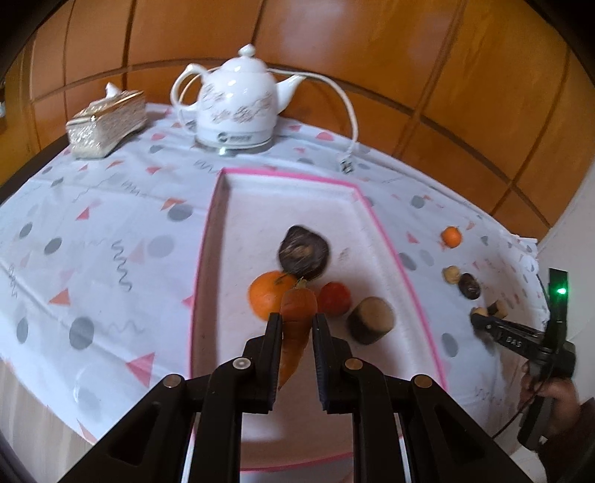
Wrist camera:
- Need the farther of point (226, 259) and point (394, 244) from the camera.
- point (394, 244)
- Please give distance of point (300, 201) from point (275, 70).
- approx. 13.3 in
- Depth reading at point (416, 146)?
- approx. 17.4 in
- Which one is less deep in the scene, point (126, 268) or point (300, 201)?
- point (126, 268)
